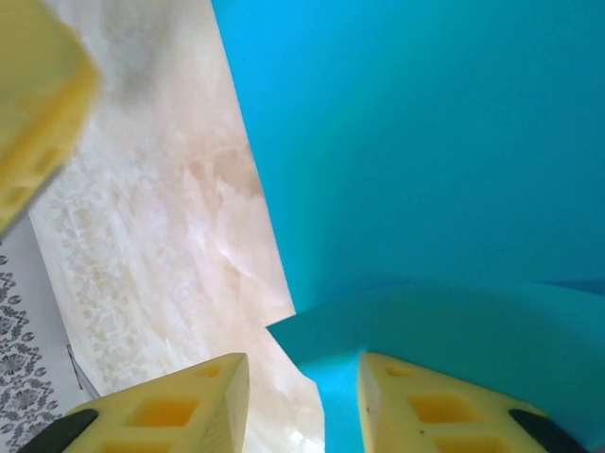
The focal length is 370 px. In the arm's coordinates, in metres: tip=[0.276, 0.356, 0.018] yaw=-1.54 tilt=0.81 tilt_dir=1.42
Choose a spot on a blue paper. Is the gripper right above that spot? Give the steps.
Blue paper: at (526, 342)
Going straight down, the gripper lands at: (319, 361)
Offset right in the picture ≈ 0.044 m
Offset up in the picture ≈ 0.027 m
Picture right, in the arm's axes = (cos(yaw), sin(yaw)) = (cos(-1.54), sin(-1.54)) = (0.031, -1.000)
Picture up, in the arm's axes = (-sin(yaw), cos(yaw)) = (1.000, 0.031)
Move = offset right × picture right + offset up × picture up = 0.044 × (0.031, -1.000) + 0.027 × (1.000, 0.031) = (0.028, -0.043) m
Target = tip + move = (0.276, 0.356) + (0.028, -0.043) = (0.304, 0.313) m
Distance to move = √(0.028² + (-0.043)²) = 0.051 m
Lined up (within 0.02 m)? 0.051 ≥ 0.02, so no
